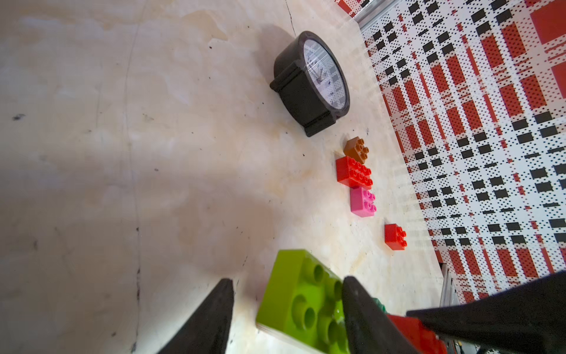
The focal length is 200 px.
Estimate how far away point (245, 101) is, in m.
0.195
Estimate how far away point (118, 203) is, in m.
0.110
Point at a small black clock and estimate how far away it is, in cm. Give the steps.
Location: (309, 85)
Opposite edges: (285, 48), (337, 118)
Apparent size = √((337 - 285)² + (118 - 48)²) = 87 px
Actual size ≈ 9.6 cm
Distance from the camera = focal length · actual size / apparent size = 200 · 9.6 / 87 = 22.1 cm
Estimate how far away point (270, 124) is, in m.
0.212
